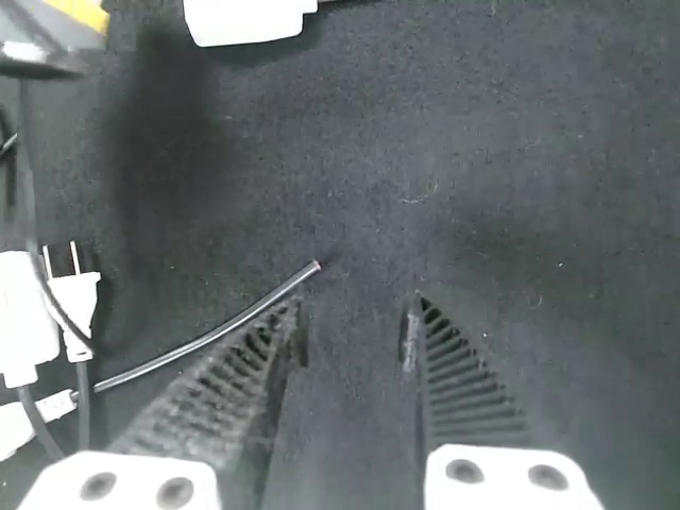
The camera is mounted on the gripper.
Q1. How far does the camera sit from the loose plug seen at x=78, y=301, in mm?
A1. 204

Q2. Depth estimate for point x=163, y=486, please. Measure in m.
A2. 0.073

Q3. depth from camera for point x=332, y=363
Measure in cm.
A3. 20.6

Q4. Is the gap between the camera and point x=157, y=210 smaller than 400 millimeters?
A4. yep

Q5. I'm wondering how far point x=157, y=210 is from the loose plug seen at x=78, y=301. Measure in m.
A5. 0.050

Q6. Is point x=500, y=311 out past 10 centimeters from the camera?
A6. yep

